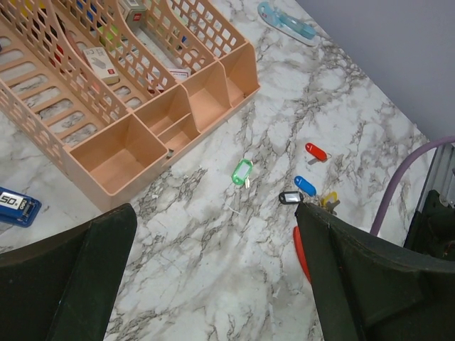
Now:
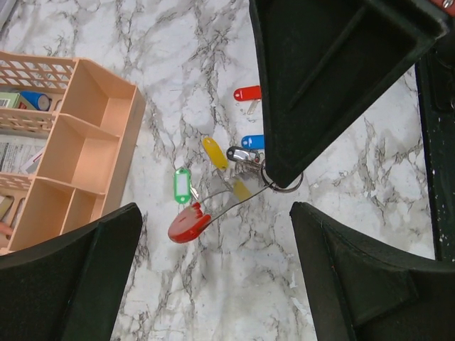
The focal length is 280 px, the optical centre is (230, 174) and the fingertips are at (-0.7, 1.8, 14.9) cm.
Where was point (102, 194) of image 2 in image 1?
[198, 131]
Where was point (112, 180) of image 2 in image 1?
[209, 129]
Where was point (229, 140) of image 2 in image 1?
[287, 169]
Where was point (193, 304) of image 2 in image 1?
[201, 257]
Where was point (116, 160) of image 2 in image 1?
[219, 120]
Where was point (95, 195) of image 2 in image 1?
[194, 129]
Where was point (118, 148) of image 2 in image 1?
[225, 113]
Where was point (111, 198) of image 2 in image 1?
[196, 140]
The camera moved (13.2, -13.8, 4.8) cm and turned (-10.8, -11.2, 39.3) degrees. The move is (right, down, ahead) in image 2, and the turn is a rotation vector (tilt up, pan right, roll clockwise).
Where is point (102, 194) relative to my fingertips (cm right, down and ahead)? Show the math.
Match in image 1: (198, 131)
Lens distortion: small
With the camera's turn undone = (198, 131) rotated by (10.8, 11.2, -39.3) degrees = (210, 93)
Parallax in x = 210 - 102 = 108 px
Pixels from centre = 210 - 230 = -20 px
Depth = (focal length · move right - pixels from centre · move ahead) / parallax = (280 · 13.2 - (-20) · 4.8) / 108 = (3696 - (-96)) / 108 = 3792 / 108 = 35.1 cm
Right of the camera ≈ -16.3 cm
Down from the camera ≈ 2.5 cm
From the fingertips = (right, down, depth) - fingertips = (-16.3, 2.5, 35.1) - (-0.7, 1.8, 14.9) = (-15.6, 0.7, 20.2) cm
Is that point where the fingertips would close? no
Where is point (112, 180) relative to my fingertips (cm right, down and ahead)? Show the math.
Match in image 1: (209, 129)
Lens distortion: small
With the camera's turn undone = (209, 129) rotated by (10.8, 11.2, -39.3) degrees = (217, 83)
Parallax in x = 217 - 112 = 105 px
Pixels from centre = 217 - 230 = -13 px
Depth = (focal length · move right - pixels from centre · move ahead) / parallax = (280 · 13.2 - (-13) · 4.8) / 105 = (3696 - (-62.4)) / 105 = 3758.4 / 105 = 35.8 cm
Right of the camera = (x - centre x) · depth / focal length = (112 - 230) · 35.8 / 280 = -15.1 cm
Down from the camera = (y - centre y) · depth / focal length = (180 - 174) · 35.8 / 280 = 0.8 cm
From the fingertips = (right, down, depth) - fingertips = (-15.1, 0.8, 35.8) - (-0.7, 1.8, 14.9) = (-14.4, -1.0, 20.9) cm
Is that point where the fingertips would close? no
